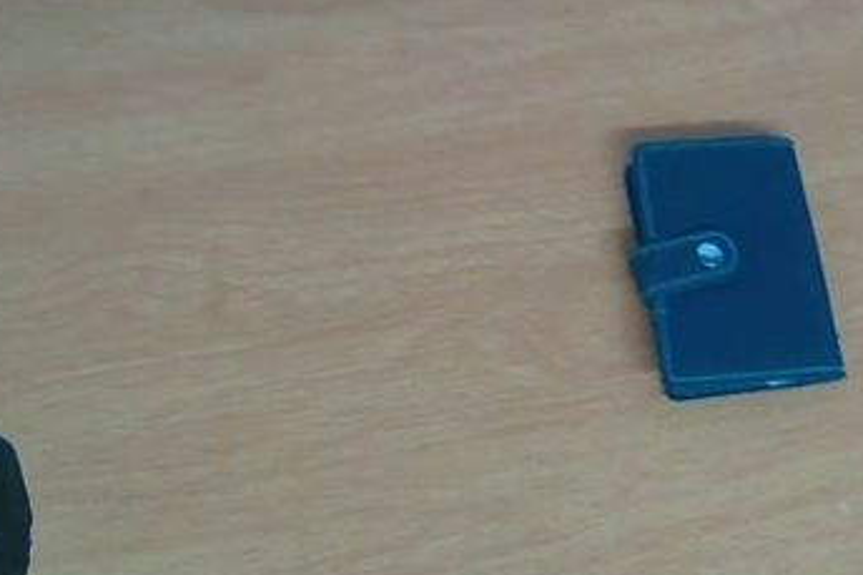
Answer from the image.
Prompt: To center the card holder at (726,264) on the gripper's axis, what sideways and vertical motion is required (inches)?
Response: 3.8in right, then 5.8in down.

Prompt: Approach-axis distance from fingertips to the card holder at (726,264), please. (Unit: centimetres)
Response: 26.9cm.

